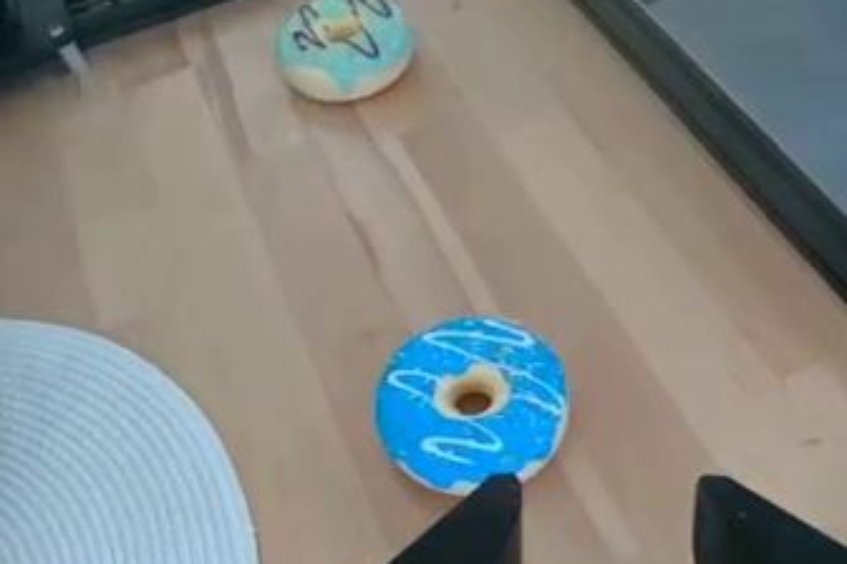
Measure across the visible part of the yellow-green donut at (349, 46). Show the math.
Actual size ~ 7.9 cm
Edge pixels: (278, 46), (412, 46)
Apparent size = 412 - 278 = 134 px
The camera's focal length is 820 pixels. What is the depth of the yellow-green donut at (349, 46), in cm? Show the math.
Depth = focal length * actual size / apparent size = 820 * 7.9 / 134 = 48.3 cm
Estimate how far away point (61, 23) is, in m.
0.523
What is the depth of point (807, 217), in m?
0.410
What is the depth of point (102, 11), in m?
0.542
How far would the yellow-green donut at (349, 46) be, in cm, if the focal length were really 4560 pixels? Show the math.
Depth = focal length * actual size / apparent size = 4560 * 7.9 / 134 = 268.8 cm
